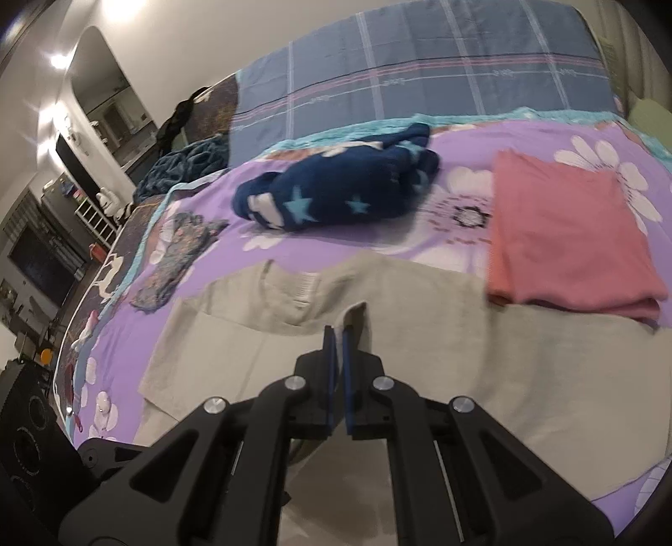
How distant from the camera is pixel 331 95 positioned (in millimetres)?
714

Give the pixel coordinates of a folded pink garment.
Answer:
(567, 235)

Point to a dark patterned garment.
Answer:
(177, 256)

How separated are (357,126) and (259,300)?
62.7cm

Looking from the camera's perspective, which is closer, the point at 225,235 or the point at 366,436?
the point at 366,436

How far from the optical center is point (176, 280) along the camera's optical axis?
0.473 m

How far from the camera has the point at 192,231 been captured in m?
0.625

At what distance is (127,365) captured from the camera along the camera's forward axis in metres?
0.371

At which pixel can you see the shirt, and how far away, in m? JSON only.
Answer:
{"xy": [483, 357], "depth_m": 0.168}

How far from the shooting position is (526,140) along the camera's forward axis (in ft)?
1.116

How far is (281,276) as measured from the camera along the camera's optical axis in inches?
12.80

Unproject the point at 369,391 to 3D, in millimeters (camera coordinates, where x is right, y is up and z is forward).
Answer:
(11, -42, 81)

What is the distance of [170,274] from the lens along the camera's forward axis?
467mm

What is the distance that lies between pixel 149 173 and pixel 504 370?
56.63 inches

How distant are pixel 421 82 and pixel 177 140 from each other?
1285mm

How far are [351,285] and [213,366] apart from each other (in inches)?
7.95

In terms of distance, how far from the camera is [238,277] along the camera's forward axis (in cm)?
36.4

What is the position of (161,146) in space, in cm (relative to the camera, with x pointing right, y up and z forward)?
(-105.4, 73.1, 117.5)

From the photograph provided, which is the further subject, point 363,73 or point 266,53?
point 266,53

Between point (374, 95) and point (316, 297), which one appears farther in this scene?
point (374, 95)
